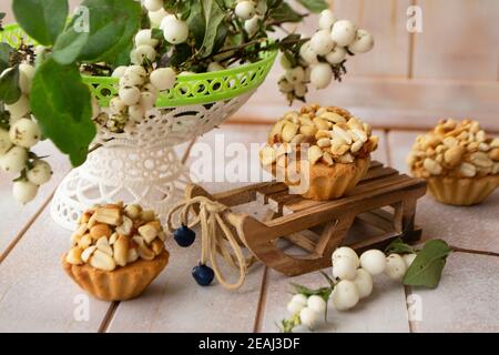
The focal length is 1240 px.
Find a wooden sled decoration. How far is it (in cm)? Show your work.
Location: (322, 219)
Opposite edges: (186, 196), (415, 208)
Apparent size = sqrt((415 - 186)^2 + (208 - 196)^2) = 229 px
Physical size: about 15.1 cm
Distance = focal length * physical size / apparent size = 1240 * 15.1 / 229 = 81.8 cm
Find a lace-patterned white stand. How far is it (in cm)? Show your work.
Location: (140, 162)
Opposite edges: (53, 215), (253, 91)
Apparent size = sqrt((253 - 53)^2 + (215 - 91)^2) = 235 px
Physical size: about 16.4 cm
Distance = focal length * physical size / apparent size = 1240 * 16.4 / 235 = 86.5 cm
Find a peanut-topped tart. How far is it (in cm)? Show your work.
Location: (319, 150)
Opposite edges: (262, 149), (374, 150)
Apparent size = sqrt((374 - 262)^2 + (150 - 149)^2) = 112 px
Physical size: about 7.3 cm
Distance = focal length * physical size / apparent size = 1240 * 7.3 / 112 = 80.8 cm
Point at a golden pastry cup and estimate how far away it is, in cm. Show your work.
Location: (116, 277)
Opposite edges: (74, 281), (162, 270)
Apparent size = sqrt((162 - 74)^2 + (281 - 270)^2) = 89 px
Physical size: about 5.4 cm
Distance = focal length * physical size / apparent size = 1240 * 5.4 / 89 = 75.2 cm
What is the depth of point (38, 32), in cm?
70.2
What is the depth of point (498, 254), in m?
0.835
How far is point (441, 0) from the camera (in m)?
1.075
